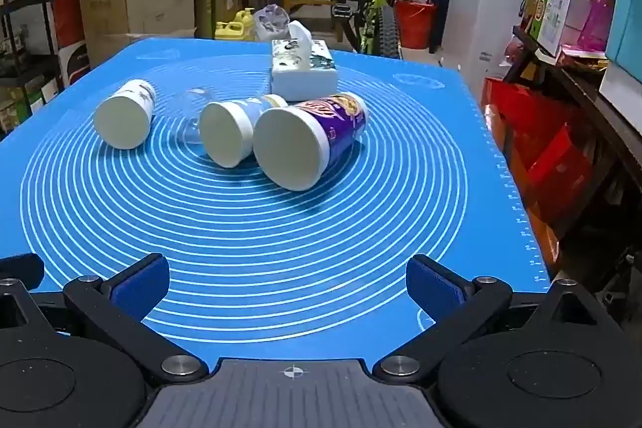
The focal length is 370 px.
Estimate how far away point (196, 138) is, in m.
0.433
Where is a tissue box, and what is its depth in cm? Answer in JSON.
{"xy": [298, 83], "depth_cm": 49.6}
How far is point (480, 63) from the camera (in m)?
1.411
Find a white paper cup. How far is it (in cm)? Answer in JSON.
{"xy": [121, 120], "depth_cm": 39.0}
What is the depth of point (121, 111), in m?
0.385
